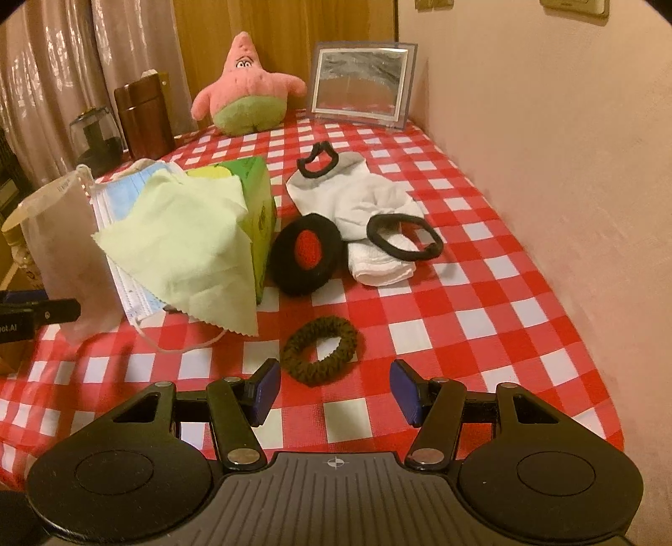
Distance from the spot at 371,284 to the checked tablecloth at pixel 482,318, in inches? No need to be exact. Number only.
4
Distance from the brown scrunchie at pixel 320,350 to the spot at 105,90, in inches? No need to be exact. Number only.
75
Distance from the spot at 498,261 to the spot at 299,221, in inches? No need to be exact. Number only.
8
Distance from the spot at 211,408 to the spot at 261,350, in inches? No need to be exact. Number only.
6
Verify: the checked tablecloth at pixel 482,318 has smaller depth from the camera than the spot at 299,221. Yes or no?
Yes.
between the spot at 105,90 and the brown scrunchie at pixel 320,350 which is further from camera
spot at 105,90
